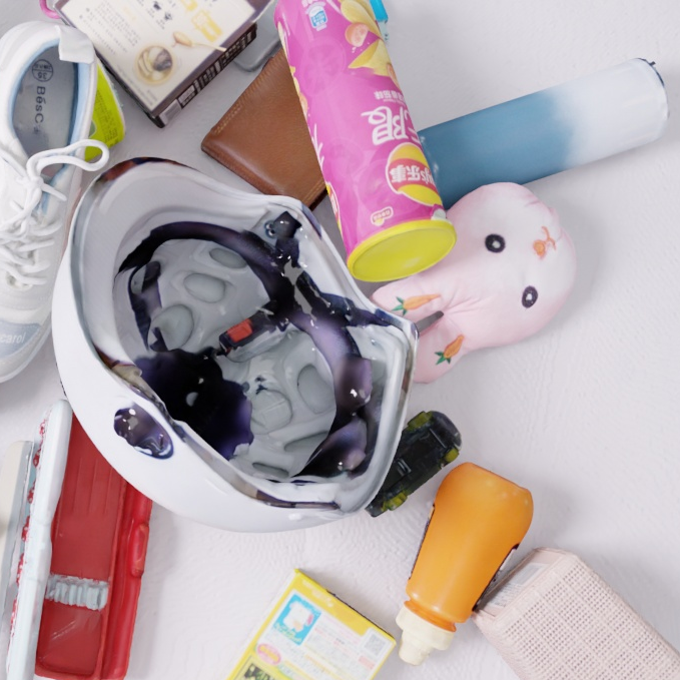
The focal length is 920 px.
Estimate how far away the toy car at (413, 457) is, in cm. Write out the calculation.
Edge pixels: (366, 510), (458, 430)
Actual size ≈ 8.9 cm
Size in the image = √((458 - 366)² + (510 - 430)²) = 122 px
Depth = focal length × actual size / size in the image = 920 × 8.9 / 122 = 67.1 cm
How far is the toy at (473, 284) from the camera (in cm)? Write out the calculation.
Edge pixels: (376, 304), (556, 212)
Actual size ≈ 14.7 cm
Size in the image = √((556 - 376)² + (304 - 212)²) = 202 px
Depth = focal length × actual size / size in the image = 920 × 14.7 / 202 = 67.0 cm
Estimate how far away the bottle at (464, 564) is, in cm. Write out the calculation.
Edge pixels: (499, 475), (405, 663)
Actual size ≈ 15.0 cm
Size in the image = √((499 - 405)² + (663 - 475)²) = 210 px
Depth = focal length × actual size / size in the image = 920 × 15.0 / 210 = 65.7 cm
